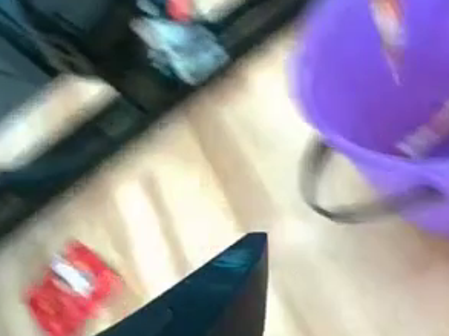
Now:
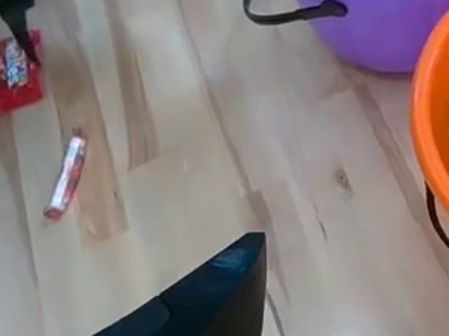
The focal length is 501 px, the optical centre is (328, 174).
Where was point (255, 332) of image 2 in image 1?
on the gripper
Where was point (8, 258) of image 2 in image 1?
out of view
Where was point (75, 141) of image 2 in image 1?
out of view
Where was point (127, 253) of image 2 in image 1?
out of view
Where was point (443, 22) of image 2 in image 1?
out of view
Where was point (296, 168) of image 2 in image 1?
out of view
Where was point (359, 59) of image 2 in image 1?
out of view
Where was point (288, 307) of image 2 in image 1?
out of view
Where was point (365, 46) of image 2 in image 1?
out of view
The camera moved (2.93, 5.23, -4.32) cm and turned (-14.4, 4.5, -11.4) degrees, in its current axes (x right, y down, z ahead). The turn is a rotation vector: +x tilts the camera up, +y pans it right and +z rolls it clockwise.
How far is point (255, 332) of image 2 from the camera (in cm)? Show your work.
Match in image 1: it moves with the camera, so can't triangulate
Depth by eye ≈ 9.3 cm
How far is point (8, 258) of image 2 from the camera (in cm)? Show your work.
Match in image 1: out of view, so can't triangulate
Depth by eye ≈ 41.0 cm
